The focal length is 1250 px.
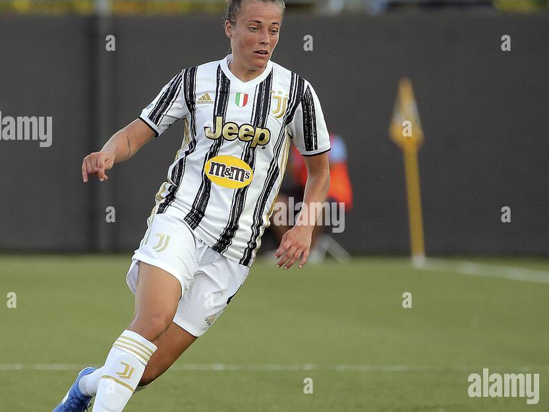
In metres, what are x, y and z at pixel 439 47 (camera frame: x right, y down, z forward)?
(2.48, -2.38, 18.85)

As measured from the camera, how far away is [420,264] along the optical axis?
57.7 ft

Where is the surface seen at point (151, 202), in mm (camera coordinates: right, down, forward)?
(-1837, -48, 18866)

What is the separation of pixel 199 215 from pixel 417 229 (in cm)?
1316

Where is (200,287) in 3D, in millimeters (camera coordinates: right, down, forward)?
(-343, 377, 5784)

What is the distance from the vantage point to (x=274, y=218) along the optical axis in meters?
16.8

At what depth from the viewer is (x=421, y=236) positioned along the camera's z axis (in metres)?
18.7

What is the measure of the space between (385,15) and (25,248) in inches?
253

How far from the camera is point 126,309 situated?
40.3 ft

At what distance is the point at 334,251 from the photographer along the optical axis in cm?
1856

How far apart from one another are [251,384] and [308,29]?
11.3m

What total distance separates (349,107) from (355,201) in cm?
142

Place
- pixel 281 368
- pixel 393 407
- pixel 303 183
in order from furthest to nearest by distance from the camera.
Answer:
pixel 303 183, pixel 281 368, pixel 393 407

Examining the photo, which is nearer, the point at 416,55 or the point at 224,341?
the point at 224,341

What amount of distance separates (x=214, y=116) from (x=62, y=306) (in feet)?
23.5

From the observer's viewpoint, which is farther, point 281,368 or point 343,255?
point 343,255

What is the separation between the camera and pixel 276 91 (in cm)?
581

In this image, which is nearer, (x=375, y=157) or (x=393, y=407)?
(x=393, y=407)

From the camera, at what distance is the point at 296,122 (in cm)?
589

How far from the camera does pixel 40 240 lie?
18.9 metres

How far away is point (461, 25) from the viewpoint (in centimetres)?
1884

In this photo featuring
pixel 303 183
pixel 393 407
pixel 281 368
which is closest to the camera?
pixel 393 407

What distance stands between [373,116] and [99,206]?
14.2 ft
